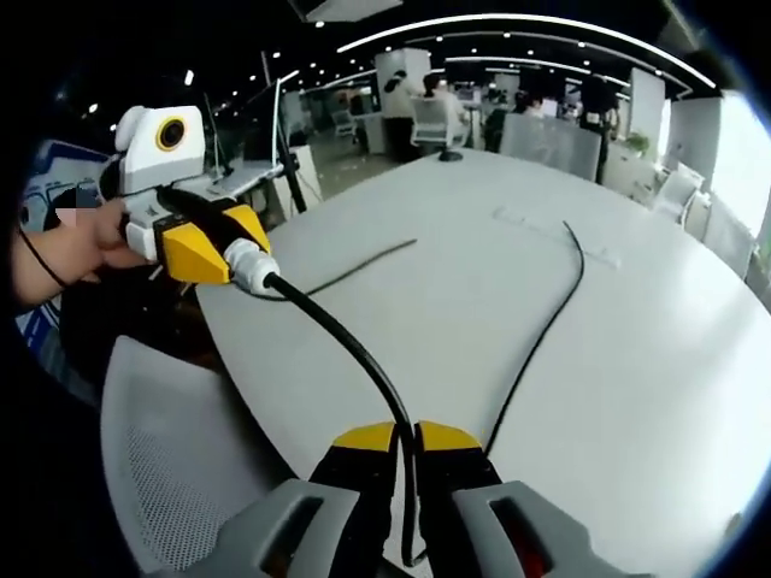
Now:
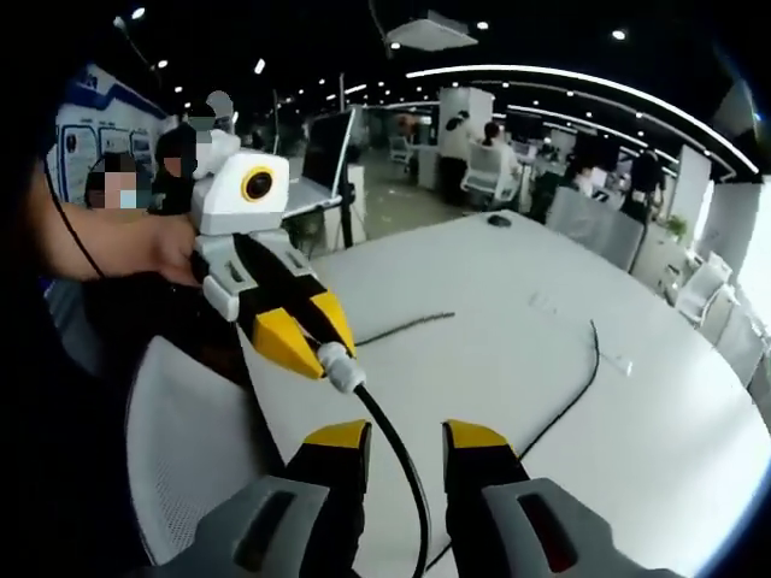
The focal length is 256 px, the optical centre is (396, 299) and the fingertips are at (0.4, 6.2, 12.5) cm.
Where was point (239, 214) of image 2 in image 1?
[157, 166]
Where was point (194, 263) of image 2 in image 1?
[122, 225]
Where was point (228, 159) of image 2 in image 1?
[141, 119]
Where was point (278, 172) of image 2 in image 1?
[189, 118]
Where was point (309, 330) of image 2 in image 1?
[218, 237]
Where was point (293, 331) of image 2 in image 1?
[200, 239]
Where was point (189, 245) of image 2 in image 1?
[119, 214]
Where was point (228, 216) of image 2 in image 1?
[147, 169]
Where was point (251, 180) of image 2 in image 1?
[164, 130]
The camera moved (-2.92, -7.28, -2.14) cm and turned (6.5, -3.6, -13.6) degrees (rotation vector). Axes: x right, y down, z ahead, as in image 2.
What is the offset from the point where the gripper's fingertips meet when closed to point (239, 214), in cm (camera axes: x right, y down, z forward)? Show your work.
In image 1: (157, 166)
Lens distortion: too large to triangulate
Depth ≈ 15.8 cm
Right of the camera ≈ -11.9 cm
Down from the camera ≈ -6.4 cm
Offset = (right, down, depth) - fingertips = (-11.9, -6.4, 15.8) - (0.4, 6.2, 12.5) = (-12.3, -12.6, 3.3) cm
Is that point where the fingertips would close? no
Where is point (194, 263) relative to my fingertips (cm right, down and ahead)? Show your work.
In image 1: (122, 225)
Lens distortion: too large to triangulate
Depth ≈ 15.2 cm
Right of the camera ≈ -15.8 cm
Down from the camera ≈ -2.9 cm
Offset = (right, down, depth) - fingertips = (-15.8, -2.9, 15.2) - (0.4, 6.2, 12.5) = (-16.2, -9.1, 2.7) cm
Is that point where the fingertips would close? no
